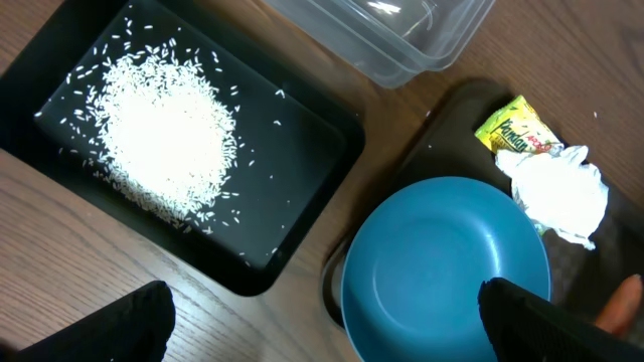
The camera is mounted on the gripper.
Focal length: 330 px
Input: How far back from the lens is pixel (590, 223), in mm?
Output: 333 millimeters.
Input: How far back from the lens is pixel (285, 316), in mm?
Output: 321 millimeters.
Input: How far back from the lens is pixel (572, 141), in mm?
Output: 374 millimeters.
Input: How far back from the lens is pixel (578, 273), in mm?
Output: 364 millimeters.
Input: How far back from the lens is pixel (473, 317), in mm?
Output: 338 millimeters.
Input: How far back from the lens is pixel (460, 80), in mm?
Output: 355 millimeters.
